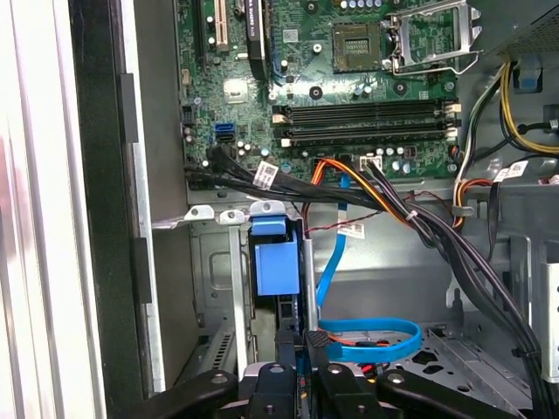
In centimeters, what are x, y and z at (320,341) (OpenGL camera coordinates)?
(1.8, -5.4, -14.5)

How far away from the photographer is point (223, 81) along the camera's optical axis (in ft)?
1.01

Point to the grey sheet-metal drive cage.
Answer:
(202, 261)

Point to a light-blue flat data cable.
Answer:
[377,353]

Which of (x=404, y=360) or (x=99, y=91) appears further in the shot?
(x=404, y=360)

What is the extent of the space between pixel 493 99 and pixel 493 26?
0.225ft

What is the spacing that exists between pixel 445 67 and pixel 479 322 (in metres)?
0.22

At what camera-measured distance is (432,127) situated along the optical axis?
0.986 feet

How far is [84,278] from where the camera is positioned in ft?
1.12

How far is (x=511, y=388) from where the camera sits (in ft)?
0.76

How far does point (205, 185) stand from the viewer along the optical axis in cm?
30.6

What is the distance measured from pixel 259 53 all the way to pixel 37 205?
10.41 inches

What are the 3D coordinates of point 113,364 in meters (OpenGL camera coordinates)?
(-0.077, -0.071, -0.162)

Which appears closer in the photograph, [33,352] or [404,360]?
[404,360]

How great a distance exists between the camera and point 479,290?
21.1 cm

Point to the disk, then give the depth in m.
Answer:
[271, 261], 0.175 m

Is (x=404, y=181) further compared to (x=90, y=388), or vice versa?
(x=90, y=388)

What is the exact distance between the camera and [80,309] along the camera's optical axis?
342mm

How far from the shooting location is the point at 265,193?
255 mm

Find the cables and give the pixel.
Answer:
(267, 174)

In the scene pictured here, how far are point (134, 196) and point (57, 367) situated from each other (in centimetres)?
28.9
